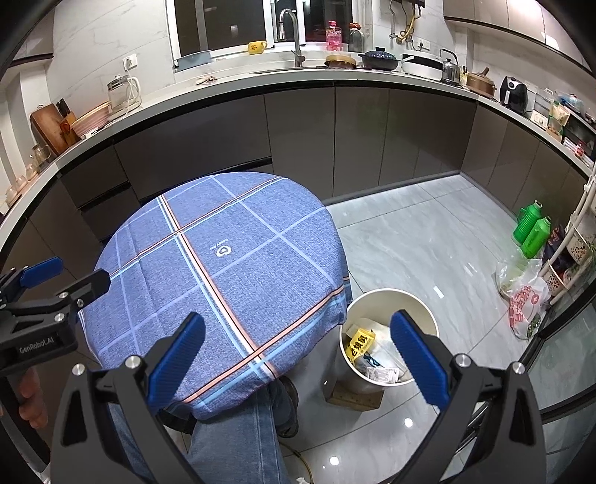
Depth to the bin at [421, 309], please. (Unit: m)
0.407
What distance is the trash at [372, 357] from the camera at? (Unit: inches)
18.3
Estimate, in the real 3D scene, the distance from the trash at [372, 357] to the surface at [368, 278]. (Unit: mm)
589
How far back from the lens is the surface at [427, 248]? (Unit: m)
1.117
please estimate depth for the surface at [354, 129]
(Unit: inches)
42.2
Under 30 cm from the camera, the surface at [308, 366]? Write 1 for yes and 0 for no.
0
